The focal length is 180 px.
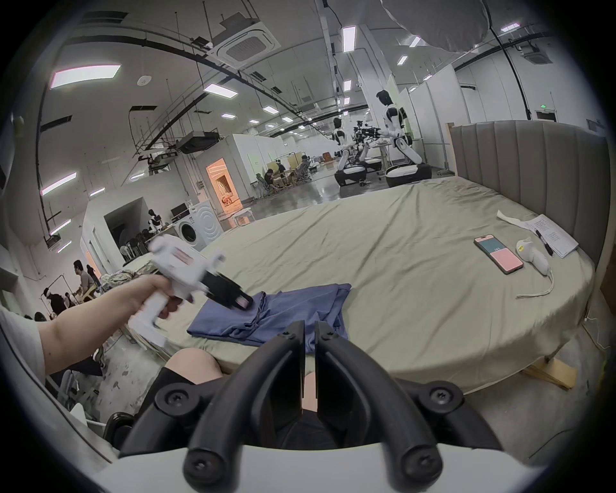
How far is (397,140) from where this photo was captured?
2163mm

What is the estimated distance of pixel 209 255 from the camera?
1.083 meters

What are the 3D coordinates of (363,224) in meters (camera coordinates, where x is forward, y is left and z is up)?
(0.724, -0.228, 0.091)

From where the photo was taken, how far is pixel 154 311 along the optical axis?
229 mm

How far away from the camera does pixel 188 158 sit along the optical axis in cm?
647.4

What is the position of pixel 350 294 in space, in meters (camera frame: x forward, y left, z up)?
(0.404, -0.098, -0.110)

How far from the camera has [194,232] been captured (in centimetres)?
273.9

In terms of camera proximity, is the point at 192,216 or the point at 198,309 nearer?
the point at 198,309

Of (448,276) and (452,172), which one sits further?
(452,172)

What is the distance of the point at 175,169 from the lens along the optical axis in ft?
20.849

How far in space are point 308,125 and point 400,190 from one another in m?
8.031

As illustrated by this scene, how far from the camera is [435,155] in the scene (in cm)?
289.3

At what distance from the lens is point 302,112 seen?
7.251 meters

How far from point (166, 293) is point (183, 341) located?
0.863ft

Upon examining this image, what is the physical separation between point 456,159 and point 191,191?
884.0 centimetres

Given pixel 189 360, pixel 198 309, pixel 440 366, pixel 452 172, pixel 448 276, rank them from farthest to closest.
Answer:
pixel 452 172 → pixel 198 309 → pixel 448 276 → pixel 189 360 → pixel 440 366

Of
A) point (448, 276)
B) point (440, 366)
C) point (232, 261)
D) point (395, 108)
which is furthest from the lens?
point (395, 108)

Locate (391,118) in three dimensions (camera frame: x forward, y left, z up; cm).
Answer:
(193.2, -114.2, 175.1)

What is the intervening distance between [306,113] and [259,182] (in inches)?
163.17

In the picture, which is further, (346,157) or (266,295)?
(346,157)

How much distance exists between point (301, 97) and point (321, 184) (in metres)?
5.373

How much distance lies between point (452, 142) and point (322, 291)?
1.289 meters

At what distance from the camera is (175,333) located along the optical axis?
0.444 meters
